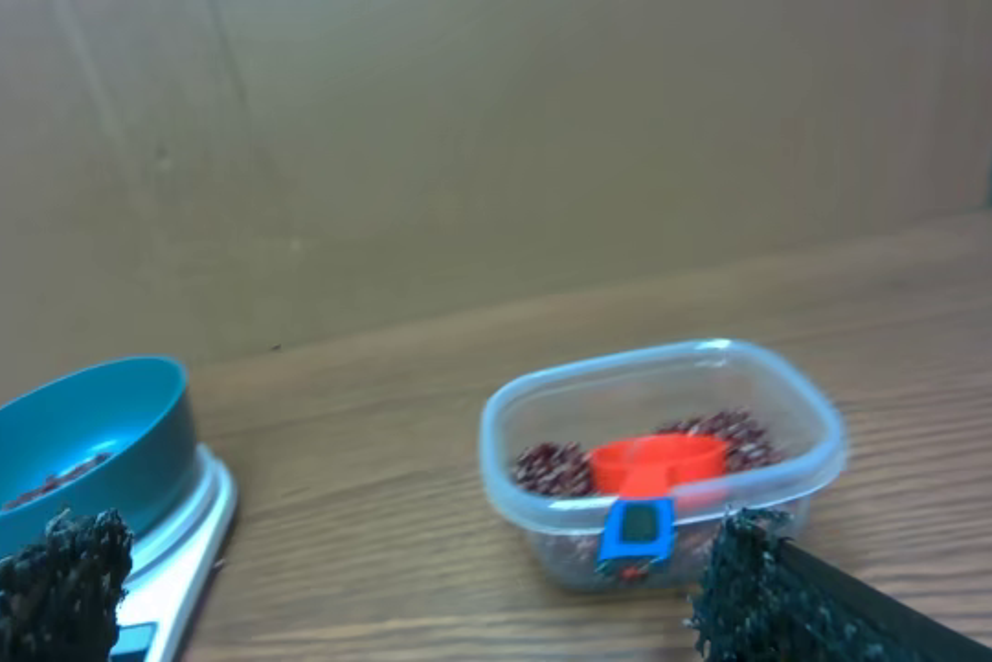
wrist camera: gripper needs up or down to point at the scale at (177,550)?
Down
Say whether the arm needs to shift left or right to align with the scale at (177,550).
Left
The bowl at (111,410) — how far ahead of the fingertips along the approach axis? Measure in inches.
12.2 inches
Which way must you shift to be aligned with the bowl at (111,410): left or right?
Left
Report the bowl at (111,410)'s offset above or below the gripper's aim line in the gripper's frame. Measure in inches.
Down: 6.8 inches
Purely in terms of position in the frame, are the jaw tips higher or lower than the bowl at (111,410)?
Lower
